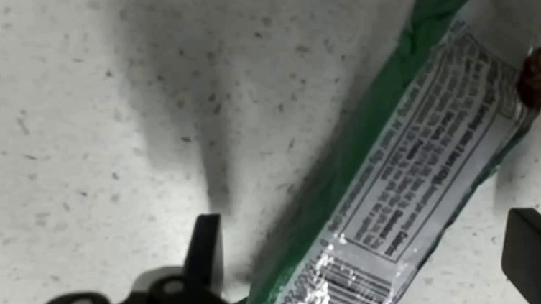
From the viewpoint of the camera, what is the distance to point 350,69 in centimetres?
15.6

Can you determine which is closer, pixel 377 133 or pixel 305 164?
pixel 377 133

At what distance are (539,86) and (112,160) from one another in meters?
0.13

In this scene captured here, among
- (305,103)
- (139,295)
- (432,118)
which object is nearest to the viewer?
(139,295)

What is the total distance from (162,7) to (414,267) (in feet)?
0.33

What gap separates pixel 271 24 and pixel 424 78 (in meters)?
0.04

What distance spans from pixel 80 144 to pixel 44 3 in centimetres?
4.2

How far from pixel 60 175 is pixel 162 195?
0.105ft

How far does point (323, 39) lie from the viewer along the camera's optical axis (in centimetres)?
15.2

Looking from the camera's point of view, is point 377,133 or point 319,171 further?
point 319,171

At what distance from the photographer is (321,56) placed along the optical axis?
0.506 feet

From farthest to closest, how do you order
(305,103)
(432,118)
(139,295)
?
(305,103) → (432,118) → (139,295)

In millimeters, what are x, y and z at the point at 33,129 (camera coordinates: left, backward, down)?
(71, -157, -7)

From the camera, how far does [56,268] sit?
0.18 metres

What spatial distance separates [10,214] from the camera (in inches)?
6.59

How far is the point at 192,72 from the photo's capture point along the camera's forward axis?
0.15 m

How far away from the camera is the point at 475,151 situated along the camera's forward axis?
0.14 metres

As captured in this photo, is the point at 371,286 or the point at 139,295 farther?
the point at 371,286

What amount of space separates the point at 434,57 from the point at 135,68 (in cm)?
8.3

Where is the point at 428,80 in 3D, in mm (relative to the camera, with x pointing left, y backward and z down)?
(-41, -138, -18)

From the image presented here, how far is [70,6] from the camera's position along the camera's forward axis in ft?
0.48

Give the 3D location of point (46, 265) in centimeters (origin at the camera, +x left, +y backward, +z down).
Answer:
(7.6, -17.5, 3.8)

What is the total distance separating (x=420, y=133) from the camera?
13.9cm
